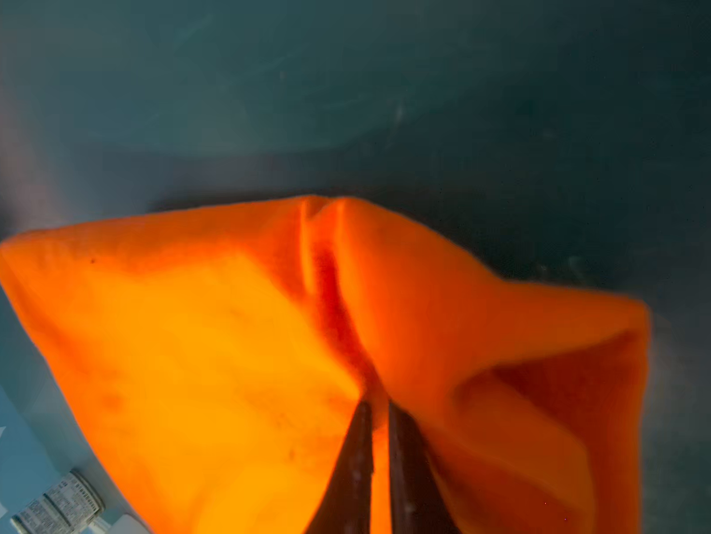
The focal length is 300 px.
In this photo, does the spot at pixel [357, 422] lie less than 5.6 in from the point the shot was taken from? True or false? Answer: true
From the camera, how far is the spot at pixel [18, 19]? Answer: 11.8 cm
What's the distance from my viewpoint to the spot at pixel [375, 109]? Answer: 7.0 cm
